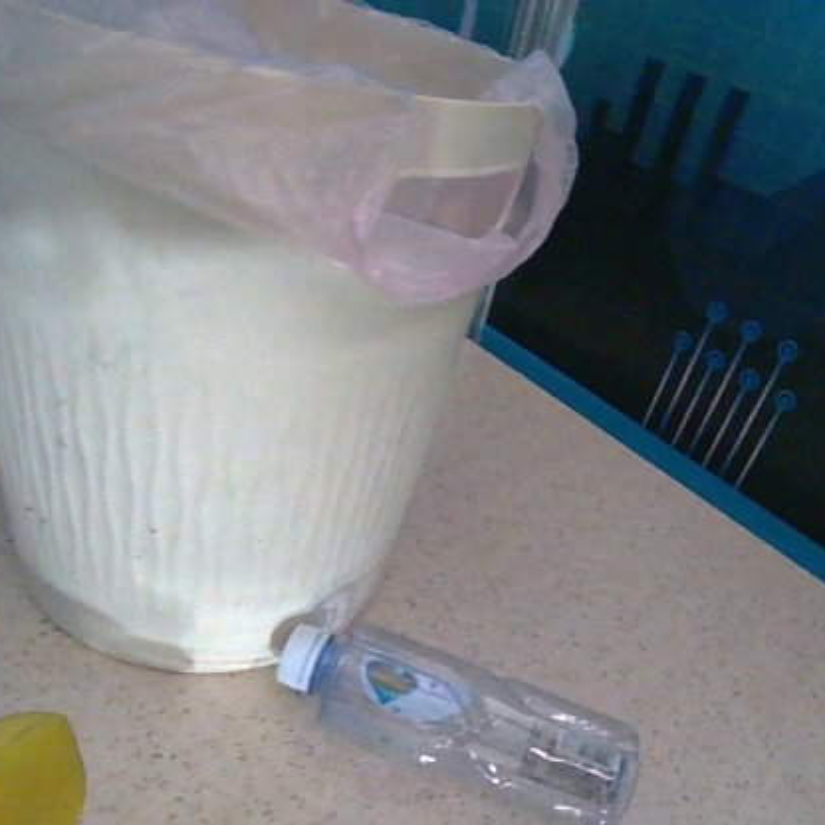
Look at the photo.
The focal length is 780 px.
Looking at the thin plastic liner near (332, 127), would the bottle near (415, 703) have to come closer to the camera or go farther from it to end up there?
closer
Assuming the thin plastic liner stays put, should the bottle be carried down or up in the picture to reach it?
up
